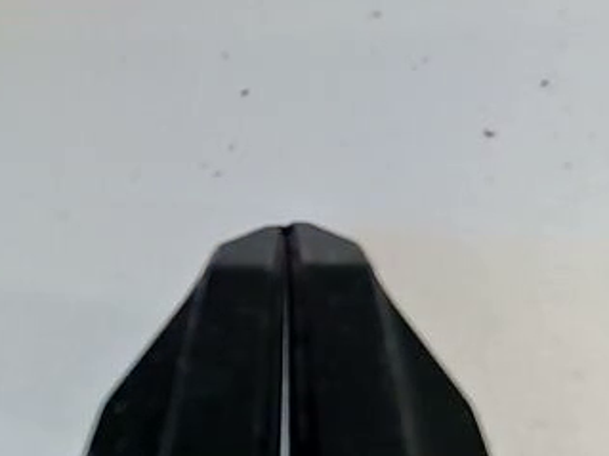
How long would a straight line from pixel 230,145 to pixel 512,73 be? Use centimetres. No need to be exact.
Around 6 centimetres.

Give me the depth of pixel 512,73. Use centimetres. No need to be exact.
Around 13 centimetres.

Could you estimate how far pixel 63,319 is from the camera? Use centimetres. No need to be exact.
Around 12 centimetres.

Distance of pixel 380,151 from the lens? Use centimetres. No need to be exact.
Around 12 centimetres.

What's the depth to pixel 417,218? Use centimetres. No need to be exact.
Around 11 centimetres.

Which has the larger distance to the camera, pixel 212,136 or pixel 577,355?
Pixel 212,136.

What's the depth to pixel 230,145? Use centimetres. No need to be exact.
Around 14 centimetres.

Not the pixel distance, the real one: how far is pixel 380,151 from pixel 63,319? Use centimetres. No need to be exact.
Around 8 centimetres.

